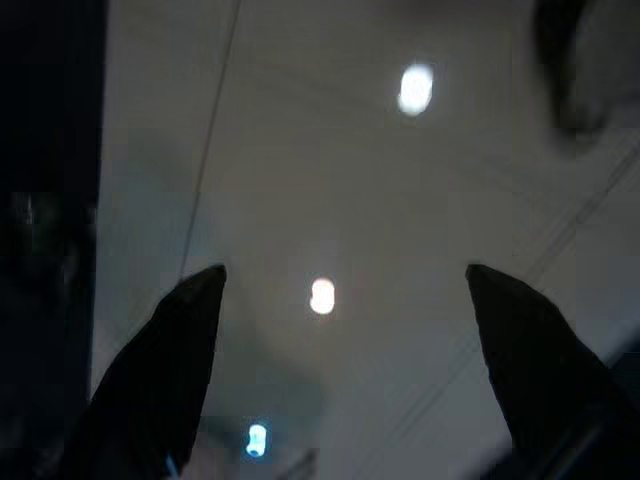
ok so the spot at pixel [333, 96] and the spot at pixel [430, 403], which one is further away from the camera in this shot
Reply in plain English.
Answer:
Of the spot at pixel [333, 96] and the spot at pixel [430, 403], the one farther from the camera is the spot at pixel [430, 403].
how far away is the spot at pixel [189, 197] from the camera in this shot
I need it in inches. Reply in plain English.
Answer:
In this image, the depth of the spot at pixel [189, 197] is roughly 29.0 inches.
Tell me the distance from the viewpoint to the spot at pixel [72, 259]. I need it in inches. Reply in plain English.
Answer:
The image puts the spot at pixel [72, 259] at a depth of 32.7 inches.
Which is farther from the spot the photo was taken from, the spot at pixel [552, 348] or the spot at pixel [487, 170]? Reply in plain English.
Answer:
Seen from the camera, of the spot at pixel [552, 348] and the spot at pixel [487, 170] the further one is the spot at pixel [487, 170].
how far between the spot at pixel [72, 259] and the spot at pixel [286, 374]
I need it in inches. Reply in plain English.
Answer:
Measured point to point, the spot at pixel [72, 259] and the spot at pixel [286, 374] are 19.7 inches apart.
